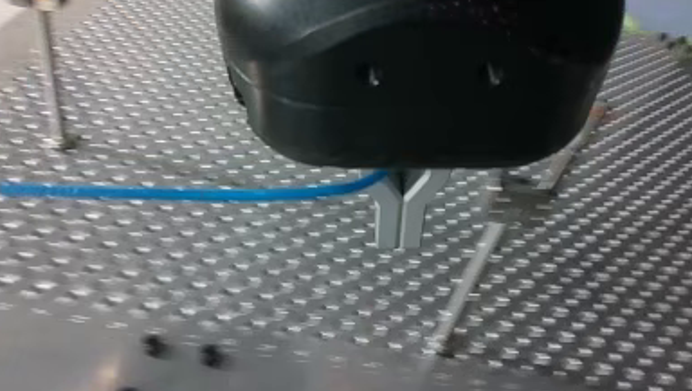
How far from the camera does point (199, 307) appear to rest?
320 mm

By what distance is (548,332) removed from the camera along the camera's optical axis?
351mm

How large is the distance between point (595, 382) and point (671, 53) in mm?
628

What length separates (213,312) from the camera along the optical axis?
0.320 meters

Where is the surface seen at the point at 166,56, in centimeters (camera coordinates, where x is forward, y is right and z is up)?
(53.2, -17.1, 13.3)

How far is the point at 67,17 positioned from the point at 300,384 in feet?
1.520

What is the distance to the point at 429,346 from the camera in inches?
12.90

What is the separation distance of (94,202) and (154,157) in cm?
6.1

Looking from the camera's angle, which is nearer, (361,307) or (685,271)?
(361,307)

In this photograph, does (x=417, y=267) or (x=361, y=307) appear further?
(x=417, y=267)

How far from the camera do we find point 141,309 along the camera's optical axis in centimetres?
31.4

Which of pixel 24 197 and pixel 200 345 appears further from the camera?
pixel 24 197

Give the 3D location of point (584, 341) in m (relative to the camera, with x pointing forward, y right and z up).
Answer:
(0.351, 0.155, -0.095)

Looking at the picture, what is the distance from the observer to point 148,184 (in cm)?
39.4

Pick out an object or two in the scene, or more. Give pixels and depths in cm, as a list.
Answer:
- thin post (49, 72): 36.6 cm

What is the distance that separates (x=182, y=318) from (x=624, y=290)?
0.304 metres

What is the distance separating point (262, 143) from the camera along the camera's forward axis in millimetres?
448

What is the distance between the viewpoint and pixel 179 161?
0.418 m
